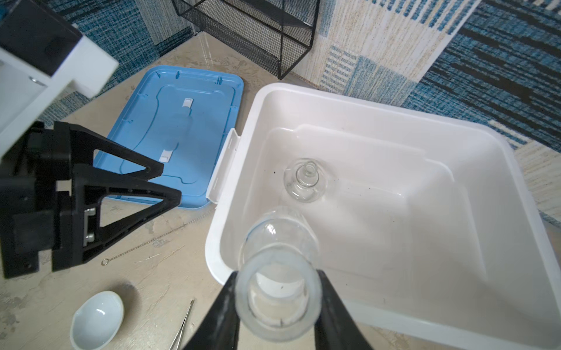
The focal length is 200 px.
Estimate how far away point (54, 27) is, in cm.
10.7
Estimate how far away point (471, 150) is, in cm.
26.5
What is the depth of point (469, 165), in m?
0.268
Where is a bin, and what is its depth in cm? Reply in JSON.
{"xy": [379, 110], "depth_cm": 25.5}
